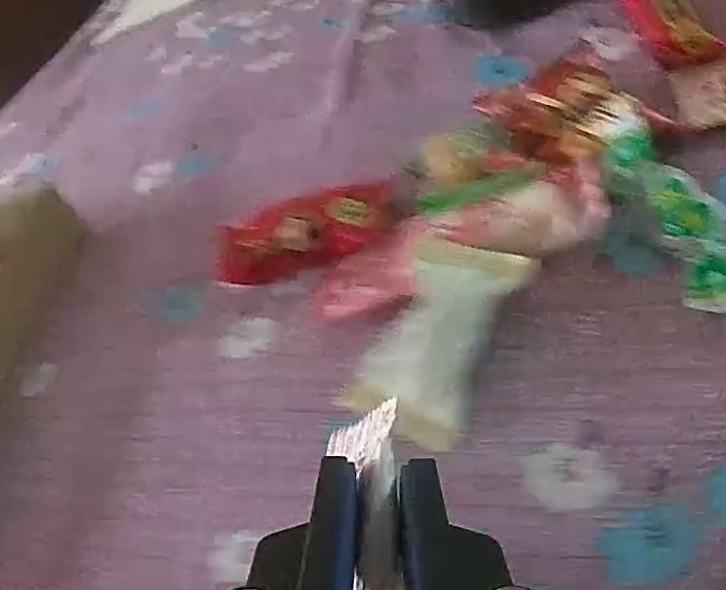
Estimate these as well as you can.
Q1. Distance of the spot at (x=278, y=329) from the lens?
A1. 8.7in

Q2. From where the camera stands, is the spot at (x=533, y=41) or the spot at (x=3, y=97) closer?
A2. the spot at (x=533, y=41)

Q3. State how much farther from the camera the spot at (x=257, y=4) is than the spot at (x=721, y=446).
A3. 12.3in

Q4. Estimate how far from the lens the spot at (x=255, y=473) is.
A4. 7.3in

